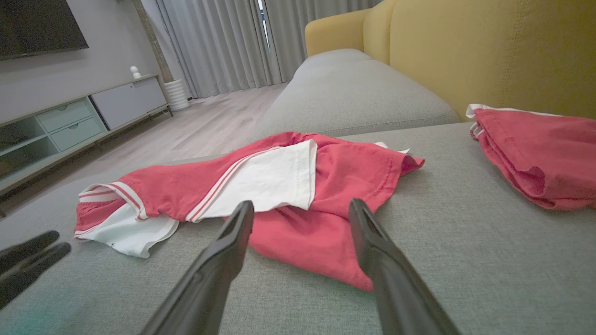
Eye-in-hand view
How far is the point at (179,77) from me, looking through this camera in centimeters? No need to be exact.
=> The point at (179,77) appears at a camera distance of 359 cm.
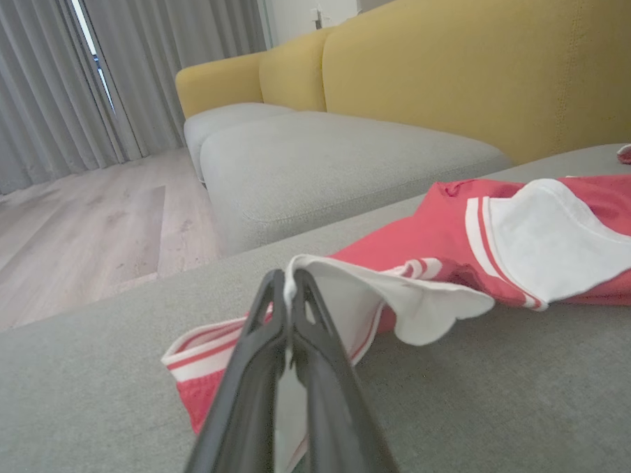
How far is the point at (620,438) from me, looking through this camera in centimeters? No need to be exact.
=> The point at (620,438) appears at a camera distance of 15 cm.
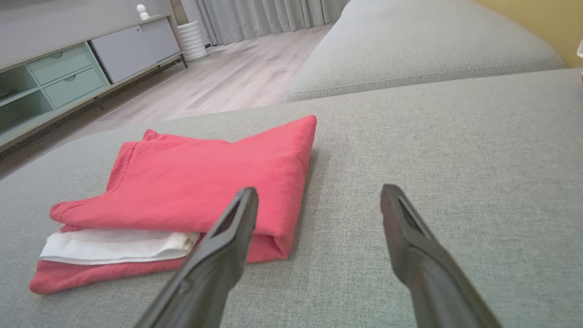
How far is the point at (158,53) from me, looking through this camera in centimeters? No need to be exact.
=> The point at (158,53) appears at a camera distance of 274 cm.
